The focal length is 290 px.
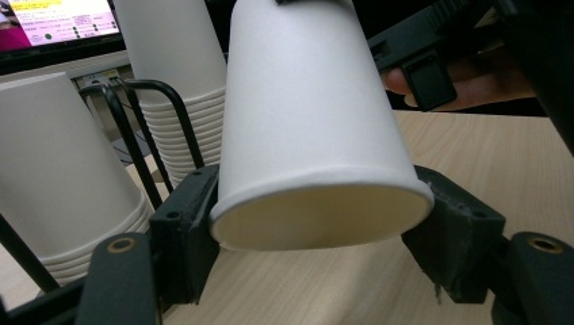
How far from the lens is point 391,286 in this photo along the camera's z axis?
17.5 cm

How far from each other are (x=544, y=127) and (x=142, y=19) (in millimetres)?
389

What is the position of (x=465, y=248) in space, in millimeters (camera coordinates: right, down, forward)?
(39, 19, 64)

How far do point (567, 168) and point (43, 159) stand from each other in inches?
14.62

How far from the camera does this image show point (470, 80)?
0.155 meters

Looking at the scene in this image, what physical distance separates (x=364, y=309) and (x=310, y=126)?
14.5 cm

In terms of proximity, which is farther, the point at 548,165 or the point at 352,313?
the point at 548,165

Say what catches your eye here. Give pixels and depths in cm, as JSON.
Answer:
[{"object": "cup", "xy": [314, 129], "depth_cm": 5.8}]

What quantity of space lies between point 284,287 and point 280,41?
0.158 meters

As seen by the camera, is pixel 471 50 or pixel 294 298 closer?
pixel 471 50

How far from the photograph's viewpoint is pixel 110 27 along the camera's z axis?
66.48 inches

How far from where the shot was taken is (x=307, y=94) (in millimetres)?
63

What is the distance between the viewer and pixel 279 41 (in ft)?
0.239

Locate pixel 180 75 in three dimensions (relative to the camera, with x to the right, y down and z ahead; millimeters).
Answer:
(-71, -58, 195)

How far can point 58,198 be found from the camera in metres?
0.153

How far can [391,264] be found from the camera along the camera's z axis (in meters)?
0.188

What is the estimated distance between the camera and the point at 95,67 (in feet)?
4.391

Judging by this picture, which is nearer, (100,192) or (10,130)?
(10,130)
